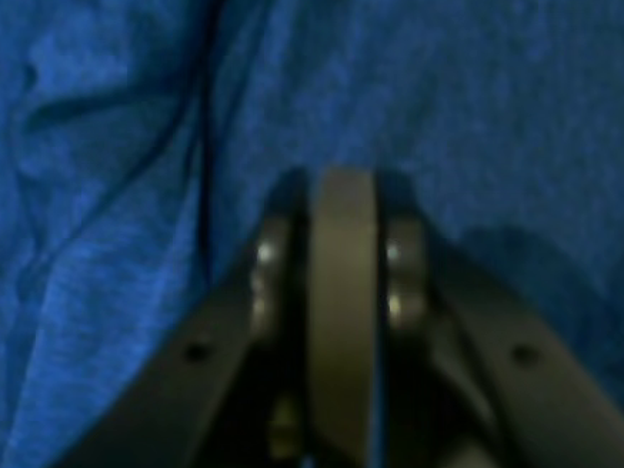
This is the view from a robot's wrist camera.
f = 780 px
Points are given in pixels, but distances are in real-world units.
- range pixel (536, 280) to pixel (257, 107): 6.9 centimeters
- closest between pixel (536, 14) and pixel (347, 256): Pixel (347, 256)
- pixel (257, 107) depth (from camera): 17.2 centimeters
- distance between pixel (102, 355) and pixel (536, 14): 12.1 centimeters
- pixel (102, 355) depth: 18.5 centimeters
